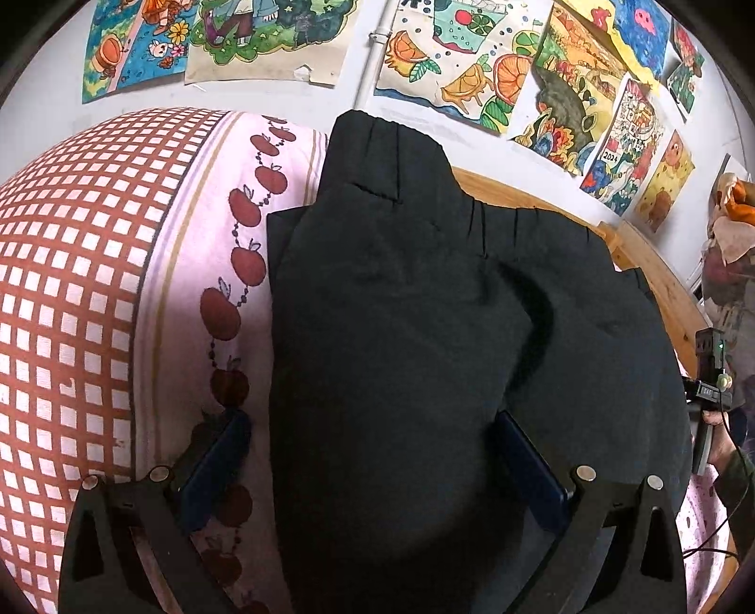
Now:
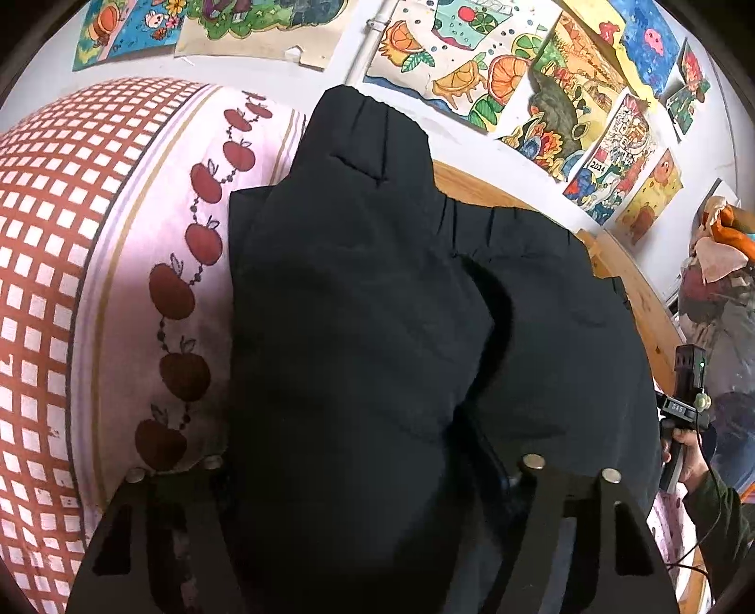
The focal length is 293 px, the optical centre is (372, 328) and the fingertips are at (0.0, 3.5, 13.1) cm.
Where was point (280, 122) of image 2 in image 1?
[304, 143]
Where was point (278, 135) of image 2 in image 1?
[304, 157]
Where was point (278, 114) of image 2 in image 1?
[301, 136]
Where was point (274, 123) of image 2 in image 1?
[299, 145]
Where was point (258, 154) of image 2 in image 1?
[289, 177]
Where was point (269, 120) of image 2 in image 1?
[293, 143]
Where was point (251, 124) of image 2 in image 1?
[278, 148]
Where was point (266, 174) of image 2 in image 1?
[299, 196]
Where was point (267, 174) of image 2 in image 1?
[300, 195]
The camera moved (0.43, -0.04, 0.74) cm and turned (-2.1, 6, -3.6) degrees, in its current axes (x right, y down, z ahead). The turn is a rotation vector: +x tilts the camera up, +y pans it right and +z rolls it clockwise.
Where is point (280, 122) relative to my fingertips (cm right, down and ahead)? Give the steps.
Same point in image 1: (304, 143)
Lens distortion: too large to triangulate
Depth ~ 13.2 cm
Right of the camera ~ -5.3 cm
Down from the camera ~ -11.9 cm
From the fingertips = (right, down, depth) - fingertips = (-5.3, -11.9, 13.2) - (0.0, 3.5, 13.1) = (-5.3, -15.4, 0.1) cm
Would closing now pinch that exact spot? no
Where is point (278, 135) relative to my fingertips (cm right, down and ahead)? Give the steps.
Same point in image 1: (304, 157)
Lens distortion: too large to triangulate
Depth ~ 12.7 cm
Right of the camera ~ -5.1 cm
Down from the camera ~ -10.4 cm
From the fingertips = (right, down, depth) - fingertips = (-5.1, -10.4, 12.7) - (0.0, 3.5, 13.1) = (-5.1, -13.9, -0.4) cm
Would closing now pinch that exact spot? no
